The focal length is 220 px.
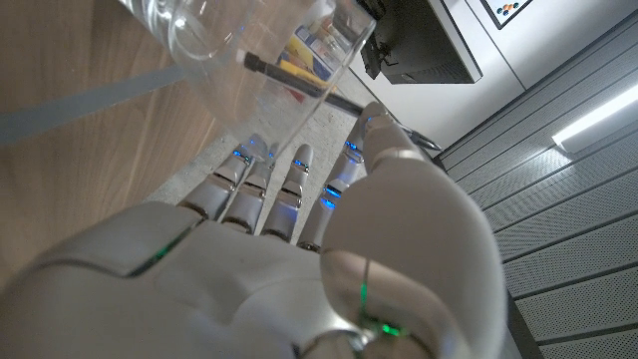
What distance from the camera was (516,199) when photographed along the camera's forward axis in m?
1.44

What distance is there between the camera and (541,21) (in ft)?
5.29

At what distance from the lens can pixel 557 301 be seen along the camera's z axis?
1.04 m

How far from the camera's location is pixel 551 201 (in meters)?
1.28

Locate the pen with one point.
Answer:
(298, 82)

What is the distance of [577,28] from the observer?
159.6cm

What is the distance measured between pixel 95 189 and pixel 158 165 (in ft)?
0.32

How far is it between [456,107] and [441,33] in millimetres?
1811

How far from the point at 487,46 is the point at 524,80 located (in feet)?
1.39

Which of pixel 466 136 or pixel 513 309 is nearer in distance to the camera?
pixel 513 309

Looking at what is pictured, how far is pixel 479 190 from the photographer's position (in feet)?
5.56

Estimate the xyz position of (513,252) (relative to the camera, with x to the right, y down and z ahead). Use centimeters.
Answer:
(116.8, 36.8, 129.4)

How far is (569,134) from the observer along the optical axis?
51.44 inches

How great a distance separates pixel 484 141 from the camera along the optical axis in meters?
1.92

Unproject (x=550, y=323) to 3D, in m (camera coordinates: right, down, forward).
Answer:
(1.084, 0.589, 1.015)

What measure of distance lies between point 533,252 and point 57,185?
1779 mm

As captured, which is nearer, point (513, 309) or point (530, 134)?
point (513, 309)

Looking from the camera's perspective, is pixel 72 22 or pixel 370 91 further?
pixel 370 91
